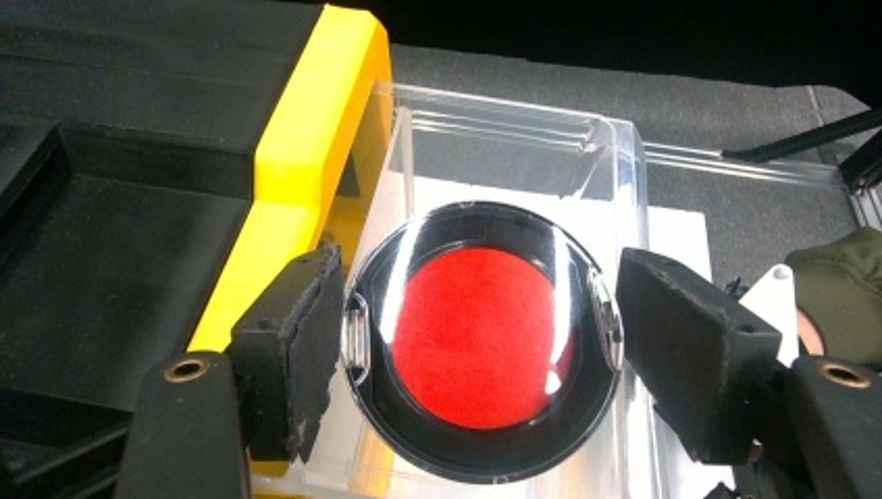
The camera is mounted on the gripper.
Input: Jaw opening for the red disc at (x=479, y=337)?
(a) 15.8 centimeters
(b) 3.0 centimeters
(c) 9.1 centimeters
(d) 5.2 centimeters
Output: b
